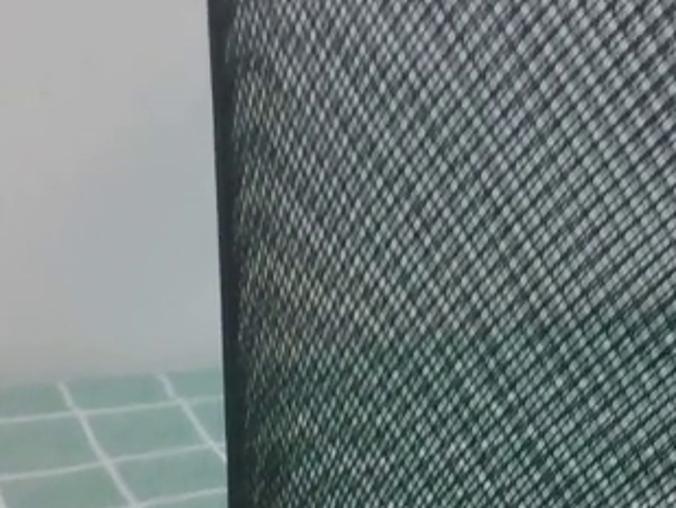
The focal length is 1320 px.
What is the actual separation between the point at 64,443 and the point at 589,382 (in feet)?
1.107

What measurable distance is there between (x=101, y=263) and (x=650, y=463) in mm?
364

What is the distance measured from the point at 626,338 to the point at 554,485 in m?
0.041

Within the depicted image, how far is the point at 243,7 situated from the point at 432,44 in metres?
0.044

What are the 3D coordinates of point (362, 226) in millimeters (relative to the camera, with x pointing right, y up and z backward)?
(5, 5, -256)

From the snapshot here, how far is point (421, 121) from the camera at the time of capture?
23.9 cm

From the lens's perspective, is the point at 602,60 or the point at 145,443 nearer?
the point at 602,60

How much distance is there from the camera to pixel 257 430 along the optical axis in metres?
0.297

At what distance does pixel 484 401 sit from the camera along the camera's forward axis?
267 millimetres

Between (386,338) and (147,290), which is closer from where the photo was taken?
(386,338)

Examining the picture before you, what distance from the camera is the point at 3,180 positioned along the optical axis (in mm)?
557

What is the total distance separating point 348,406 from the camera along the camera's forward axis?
0.916 feet

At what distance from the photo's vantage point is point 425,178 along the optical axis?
0.801 ft

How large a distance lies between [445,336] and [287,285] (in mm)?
35

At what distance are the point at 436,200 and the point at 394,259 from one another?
0.67 inches

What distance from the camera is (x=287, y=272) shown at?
0.272 meters

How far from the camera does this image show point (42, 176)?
0.563 metres

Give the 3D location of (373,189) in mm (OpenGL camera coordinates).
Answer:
(7, 12, -251)

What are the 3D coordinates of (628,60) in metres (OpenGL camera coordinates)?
(0.048, 0.032, -0.221)

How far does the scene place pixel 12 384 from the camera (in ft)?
1.941
